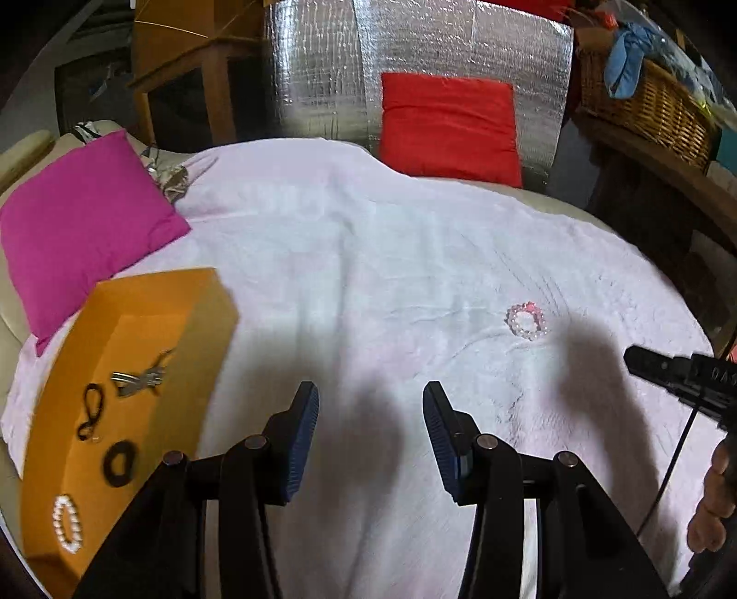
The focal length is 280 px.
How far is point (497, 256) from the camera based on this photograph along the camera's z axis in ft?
1.068

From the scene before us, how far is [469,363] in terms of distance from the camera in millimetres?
219

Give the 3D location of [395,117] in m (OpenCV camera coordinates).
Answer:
(0.077, -0.559, 0.648)

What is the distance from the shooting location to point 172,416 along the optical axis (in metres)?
0.147

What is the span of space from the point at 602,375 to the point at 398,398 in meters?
0.206

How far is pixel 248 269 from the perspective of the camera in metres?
0.319

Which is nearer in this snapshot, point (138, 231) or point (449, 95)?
point (138, 231)

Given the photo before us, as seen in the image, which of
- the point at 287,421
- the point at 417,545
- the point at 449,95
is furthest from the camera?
the point at 449,95

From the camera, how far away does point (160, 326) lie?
0.251 meters

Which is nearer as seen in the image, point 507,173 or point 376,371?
point 376,371

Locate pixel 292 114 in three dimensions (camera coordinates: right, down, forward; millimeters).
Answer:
(-267, -709, 784)

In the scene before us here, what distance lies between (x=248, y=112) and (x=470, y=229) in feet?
2.759

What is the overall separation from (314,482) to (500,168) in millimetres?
787

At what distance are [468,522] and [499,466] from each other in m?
0.118

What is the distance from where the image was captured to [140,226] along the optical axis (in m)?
0.356

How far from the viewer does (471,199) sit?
0.456 metres

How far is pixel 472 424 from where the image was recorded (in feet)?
0.285

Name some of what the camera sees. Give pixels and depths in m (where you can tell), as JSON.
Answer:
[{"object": "pearl bracelet", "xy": [68, 524]}, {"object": "black hair tie", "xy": [120, 463]}, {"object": "metal hair clip", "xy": [141, 378], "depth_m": 0.195}, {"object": "magenta cushion", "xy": [78, 221]}, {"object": "red cushion", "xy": [449, 127], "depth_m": 0.615}, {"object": "wicker basket", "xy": [645, 106]}]
